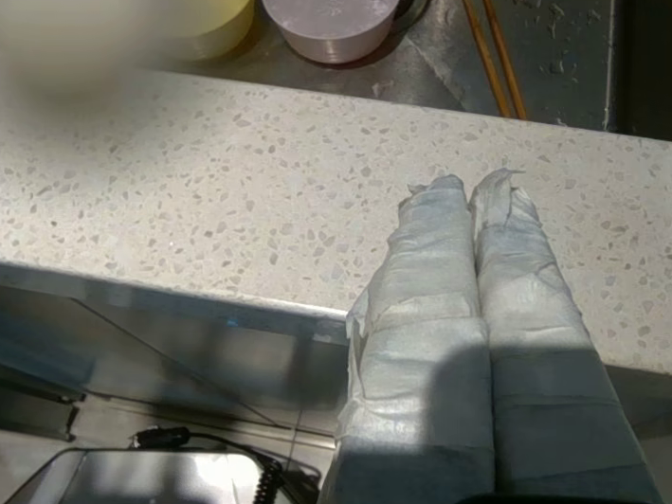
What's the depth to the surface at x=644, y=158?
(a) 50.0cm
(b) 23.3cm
(b) 23.3cm
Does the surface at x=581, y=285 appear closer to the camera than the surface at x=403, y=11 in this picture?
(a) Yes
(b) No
(a) Yes
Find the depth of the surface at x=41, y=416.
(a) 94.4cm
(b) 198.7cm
(a) 94.4cm
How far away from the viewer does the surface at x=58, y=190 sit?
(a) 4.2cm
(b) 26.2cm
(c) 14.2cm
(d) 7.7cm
(b) 26.2cm
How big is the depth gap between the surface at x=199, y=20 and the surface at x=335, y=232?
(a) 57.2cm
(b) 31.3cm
(b) 31.3cm
